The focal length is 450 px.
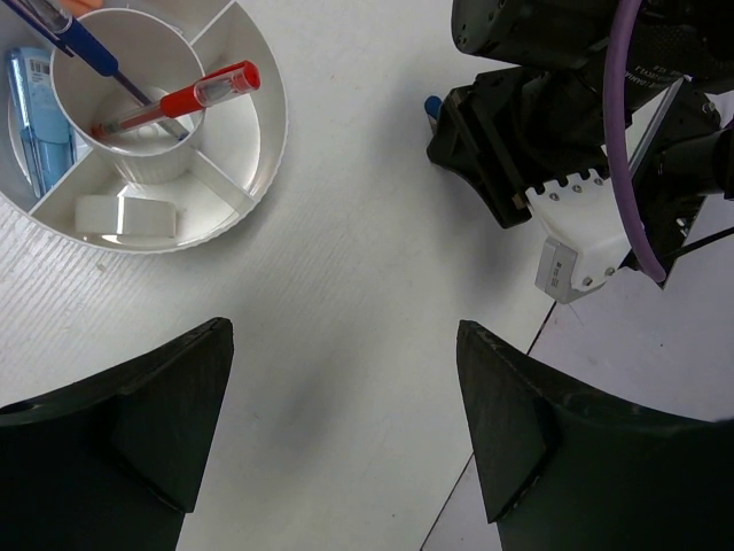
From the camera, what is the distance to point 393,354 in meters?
0.386

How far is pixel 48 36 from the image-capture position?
166mm

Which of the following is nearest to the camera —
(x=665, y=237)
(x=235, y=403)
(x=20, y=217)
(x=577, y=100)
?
(x=577, y=100)

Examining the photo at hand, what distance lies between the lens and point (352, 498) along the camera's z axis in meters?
0.380

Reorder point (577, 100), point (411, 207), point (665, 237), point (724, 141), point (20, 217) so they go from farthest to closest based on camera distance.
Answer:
point (665, 237)
point (724, 141)
point (411, 207)
point (20, 217)
point (577, 100)

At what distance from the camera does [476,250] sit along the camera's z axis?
0.410m

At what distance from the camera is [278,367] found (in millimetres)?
348

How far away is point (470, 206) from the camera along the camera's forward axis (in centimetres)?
40.4

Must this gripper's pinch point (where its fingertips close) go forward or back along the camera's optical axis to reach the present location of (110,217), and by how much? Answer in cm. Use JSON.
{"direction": "forward", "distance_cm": 8.5}

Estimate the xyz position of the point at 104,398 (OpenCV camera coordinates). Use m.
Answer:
(-0.045, 0.021, 0.080)

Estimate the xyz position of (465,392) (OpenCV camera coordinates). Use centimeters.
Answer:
(3.2, 3.4, 13.6)

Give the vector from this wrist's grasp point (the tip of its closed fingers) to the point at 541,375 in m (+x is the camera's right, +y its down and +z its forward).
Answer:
(0.044, 0.004, -0.055)

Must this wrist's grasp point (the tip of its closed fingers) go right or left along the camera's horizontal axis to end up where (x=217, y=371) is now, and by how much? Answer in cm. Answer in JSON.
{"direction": "left", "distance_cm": 3.7}

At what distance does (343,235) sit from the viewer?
14.21 inches

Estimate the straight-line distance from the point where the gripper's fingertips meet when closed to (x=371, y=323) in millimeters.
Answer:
227

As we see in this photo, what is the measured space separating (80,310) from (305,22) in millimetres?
261

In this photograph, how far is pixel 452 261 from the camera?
1.316 ft

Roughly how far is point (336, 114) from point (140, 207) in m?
0.170

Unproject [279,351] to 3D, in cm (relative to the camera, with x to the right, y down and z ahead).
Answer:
(-6.1, 5.6, 34.8)

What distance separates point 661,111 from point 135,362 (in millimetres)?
578

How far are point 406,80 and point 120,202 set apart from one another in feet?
0.809

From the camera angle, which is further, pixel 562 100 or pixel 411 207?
pixel 411 207

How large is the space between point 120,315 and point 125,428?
252 mm

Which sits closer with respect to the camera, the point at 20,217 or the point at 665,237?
the point at 20,217

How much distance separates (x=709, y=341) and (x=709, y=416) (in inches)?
3.78

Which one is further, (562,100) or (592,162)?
(592,162)

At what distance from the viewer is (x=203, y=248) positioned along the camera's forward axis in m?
0.321
